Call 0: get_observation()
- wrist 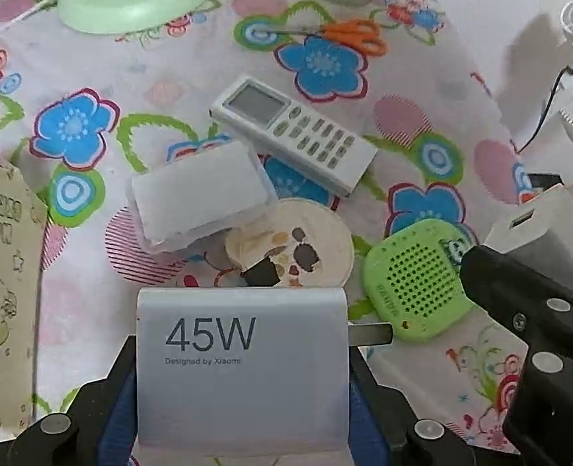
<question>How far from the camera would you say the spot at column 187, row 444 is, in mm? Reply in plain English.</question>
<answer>The spot at column 187, row 444 appears at a camera distance of 90mm.</answer>
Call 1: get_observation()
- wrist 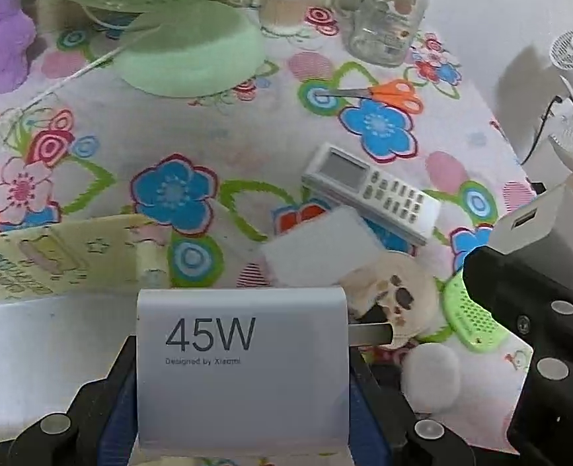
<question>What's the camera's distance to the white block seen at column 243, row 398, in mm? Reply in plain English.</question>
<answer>The white block seen at column 243, row 398 lies at roughly 95mm from the camera.</answer>
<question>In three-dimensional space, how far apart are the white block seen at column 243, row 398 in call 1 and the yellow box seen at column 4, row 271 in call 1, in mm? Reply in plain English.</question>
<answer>The actual distance between the white block seen at column 243, row 398 in call 1 and the yellow box seen at column 4, row 271 in call 1 is close to 204mm.</answer>
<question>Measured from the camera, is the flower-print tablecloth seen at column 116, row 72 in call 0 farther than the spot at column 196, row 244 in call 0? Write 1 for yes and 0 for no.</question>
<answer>1</answer>
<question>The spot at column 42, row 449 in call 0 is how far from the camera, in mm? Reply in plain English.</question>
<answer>The distance between the lens and the spot at column 42, row 449 in call 0 is 61mm.</answer>
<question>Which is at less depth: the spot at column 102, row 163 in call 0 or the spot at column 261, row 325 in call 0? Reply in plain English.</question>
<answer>Between the spot at column 261, row 325 in call 0 and the spot at column 102, row 163 in call 0, the nearer to the camera turns out to be the spot at column 261, row 325 in call 0.</answer>
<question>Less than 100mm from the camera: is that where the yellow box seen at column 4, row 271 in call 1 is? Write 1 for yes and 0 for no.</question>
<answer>0</answer>
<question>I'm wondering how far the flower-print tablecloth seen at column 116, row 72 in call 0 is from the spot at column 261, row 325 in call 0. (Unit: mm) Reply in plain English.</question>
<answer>The straight-line distance between the spot at column 261, row 325 in call 0 and the flower-print tablecloth seen at column 116, row 72 in call 0 is 300mm.</answer>
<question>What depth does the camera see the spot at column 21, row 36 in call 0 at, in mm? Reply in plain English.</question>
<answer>The camera is separated from the spot at column 21, row 36 in call 0 by 322mm.</answer>
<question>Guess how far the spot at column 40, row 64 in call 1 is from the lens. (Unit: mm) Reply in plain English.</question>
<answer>The estimated depth of the spot at column 40, row 64 in call 1 from the camera is 390mm.</answer>
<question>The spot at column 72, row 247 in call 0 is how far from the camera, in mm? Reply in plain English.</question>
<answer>Relative to the camera, the spot at column 72, row 247 in call 0 sits at a depth of 245mm.</answer>
